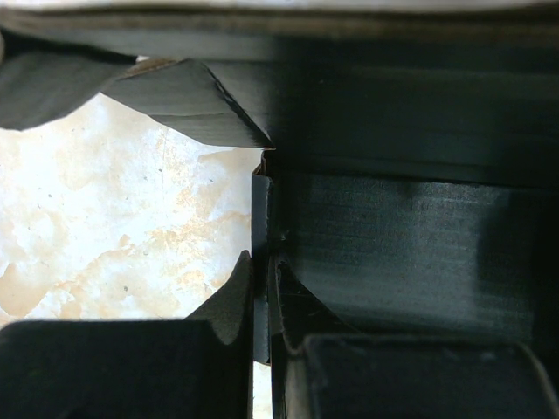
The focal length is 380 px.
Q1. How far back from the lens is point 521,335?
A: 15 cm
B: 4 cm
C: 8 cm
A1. A

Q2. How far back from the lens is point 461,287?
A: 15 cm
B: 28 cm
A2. A

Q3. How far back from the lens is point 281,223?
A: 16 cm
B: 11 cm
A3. A

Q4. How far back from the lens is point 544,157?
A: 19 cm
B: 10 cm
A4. B

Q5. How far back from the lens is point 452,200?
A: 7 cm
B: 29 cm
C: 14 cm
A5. C

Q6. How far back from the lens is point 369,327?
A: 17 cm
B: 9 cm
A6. A

